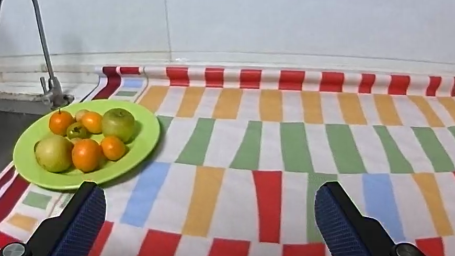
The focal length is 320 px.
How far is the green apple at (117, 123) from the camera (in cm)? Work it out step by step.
Real size ≈ 4.9 cm
Edge pixels: (101, 118), (135, 129)
Size in pixels = sqrt((135 - 101)^2 + (129 - 118)^2) = 36 px
Depth = focal length * real size / size in pixels = 320 * 4.9 / 36 = 43.6 cm
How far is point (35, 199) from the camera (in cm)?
34.1
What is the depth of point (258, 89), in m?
0.58
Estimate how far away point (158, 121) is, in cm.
46.3
